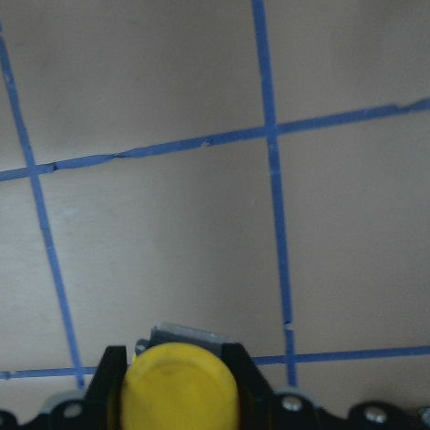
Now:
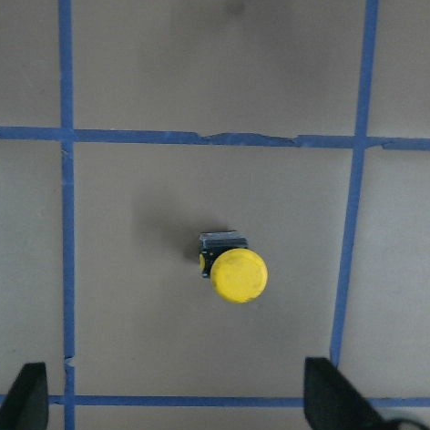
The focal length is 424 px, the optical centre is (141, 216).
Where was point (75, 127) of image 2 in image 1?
[278, 122]
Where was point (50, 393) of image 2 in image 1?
[272, 354]
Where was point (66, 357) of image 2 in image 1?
[285, 323]
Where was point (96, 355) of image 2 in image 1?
[313, 318]
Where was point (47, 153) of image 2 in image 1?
[255, 150]
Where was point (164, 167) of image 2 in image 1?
[365, 143]
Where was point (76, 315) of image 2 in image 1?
[293, 286]
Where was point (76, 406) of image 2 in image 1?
[296, 364]
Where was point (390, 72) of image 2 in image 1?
out of view
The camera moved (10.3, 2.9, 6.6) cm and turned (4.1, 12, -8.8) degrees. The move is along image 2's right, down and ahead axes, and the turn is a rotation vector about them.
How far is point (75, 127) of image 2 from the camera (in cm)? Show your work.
Match in image 1: (278, 122)
Lens distortion: small
Corrected for the turn = (278, 122) rotated by (-4.1, -12, 8.8) degrees = (194, 171)
Parallax in x = 194 - 75 = 119 px
Pixels from centre = 194 - 141 = 53 px
Depth = (focal length * move right - pixels from centre * move ahead) / parallax = (424 * 10.3 - 53 * 6.6) / 119 = (4367.2 - 349.8) / 119 = 4017.4 / 119 = 33.8 cm
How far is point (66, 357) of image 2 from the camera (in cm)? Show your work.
Match in image 1: (285, 323)
Lens distortion: small
Corrected for the turn = (285, 323) rotated by (-4.1, -12, 8.8) degrees = (174, 364)
Parallax in x = 174 - 66 = 108 px
Pixels from centre = 174 - 141 = 33 px
Depth = (focal length * move right - pixels from centre * move ahead) / parallax = (424 * 10.3 - 33 * 6.6) / 108 = (4367.2 - 217.8) / 108 = 4149.4 / 108 = 38.4 cm
